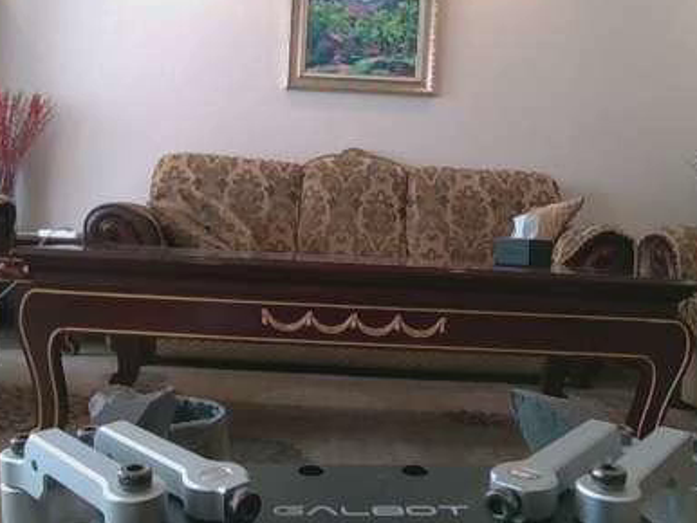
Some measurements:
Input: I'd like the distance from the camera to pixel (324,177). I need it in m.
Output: 3.52 m
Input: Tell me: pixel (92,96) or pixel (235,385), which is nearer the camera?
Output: pixel (235,385)
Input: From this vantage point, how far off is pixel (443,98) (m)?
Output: 3.80 m
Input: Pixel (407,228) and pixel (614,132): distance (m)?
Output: 1.30 m
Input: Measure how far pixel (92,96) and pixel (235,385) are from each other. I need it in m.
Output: 1.99 m
